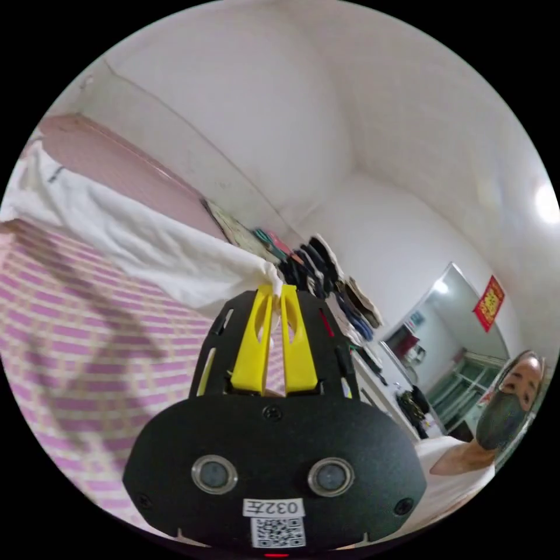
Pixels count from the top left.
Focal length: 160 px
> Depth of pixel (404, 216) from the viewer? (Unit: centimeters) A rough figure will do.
214
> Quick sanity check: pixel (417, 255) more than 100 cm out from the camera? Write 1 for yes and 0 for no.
1
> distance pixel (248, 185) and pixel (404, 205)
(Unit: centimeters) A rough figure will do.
252
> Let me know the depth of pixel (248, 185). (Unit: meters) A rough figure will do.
1.88
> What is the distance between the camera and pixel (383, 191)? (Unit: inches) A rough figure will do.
91
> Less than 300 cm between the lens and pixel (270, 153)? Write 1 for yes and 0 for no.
1
